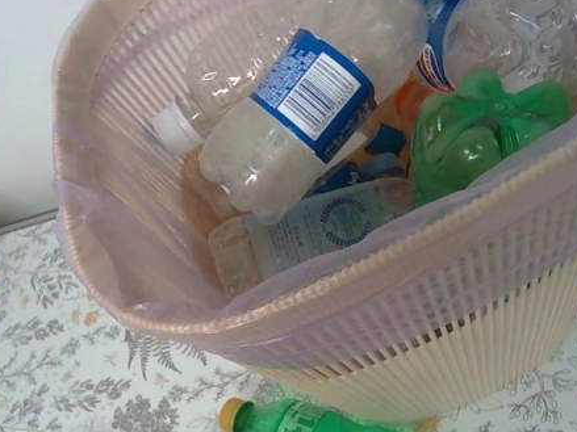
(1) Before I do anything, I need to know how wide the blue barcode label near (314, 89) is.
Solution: 5 cm.
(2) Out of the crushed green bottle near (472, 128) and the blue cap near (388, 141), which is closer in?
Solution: The crushed green bottle.
